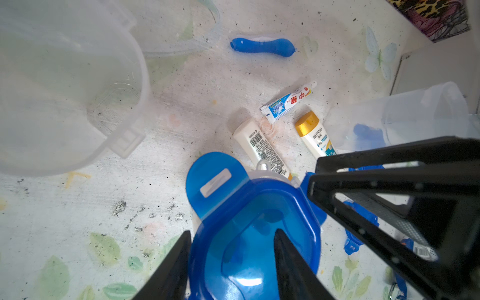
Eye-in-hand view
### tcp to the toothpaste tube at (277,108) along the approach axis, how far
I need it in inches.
Around 7.3 inches

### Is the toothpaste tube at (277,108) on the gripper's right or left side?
Right

